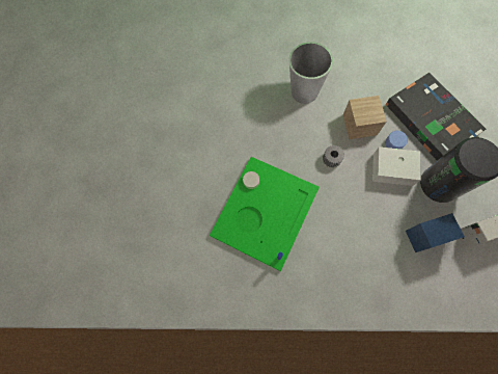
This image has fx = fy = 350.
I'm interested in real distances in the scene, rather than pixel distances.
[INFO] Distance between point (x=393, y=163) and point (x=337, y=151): 93 mm
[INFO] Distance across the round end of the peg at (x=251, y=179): 28 mm
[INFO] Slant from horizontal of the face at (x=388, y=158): 0 degrees
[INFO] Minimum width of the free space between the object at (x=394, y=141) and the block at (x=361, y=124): 16 mm
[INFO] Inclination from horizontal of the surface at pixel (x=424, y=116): 0 degrees
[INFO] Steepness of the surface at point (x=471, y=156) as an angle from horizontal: 0 degrees
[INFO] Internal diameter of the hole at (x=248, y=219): 46 mm
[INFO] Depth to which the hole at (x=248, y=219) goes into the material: 6 mm
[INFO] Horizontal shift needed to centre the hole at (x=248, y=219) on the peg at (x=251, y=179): 68 mm
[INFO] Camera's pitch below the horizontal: 72 degrees
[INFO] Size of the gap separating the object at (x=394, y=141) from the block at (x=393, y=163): 8 mm
